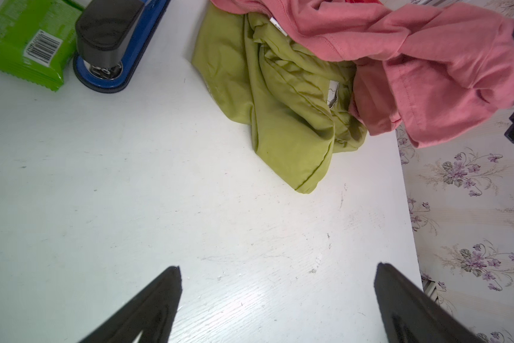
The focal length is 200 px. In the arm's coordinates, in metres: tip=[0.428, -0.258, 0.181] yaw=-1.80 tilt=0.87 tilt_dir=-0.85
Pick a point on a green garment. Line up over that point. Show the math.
Green garment: at (276, 93)
Going straight down, the gripper lands at: (192, 236)
Error right in the image ≈ 0.080 m
Error up in the image ≈ 0.168 m
Image right, in the arm's axes = (cos(yaw), sin(yaw)) = (cos(-1.80), sin(-1.80)) = (-0.227, -0.974)
Image up, in the arm's axes = (-sin(yaw), cos(yaw)) = (0.974, -0.227)
Move = error right · image right + error up · image up = 0.080 · (-0.227, -0.974) + 0.168 · (0.974, -0.227) = (0.145, -0.116) m
Goal = tip + move = (0.428, -0.258) + (0.145, -0.116) = (0.573, -0.374) m
Distance to move = √(0.145² + (-0.116)²) = 0.186 m
Lined up already (within 0.02 m)? 0.186 ≥ 0.02, so no
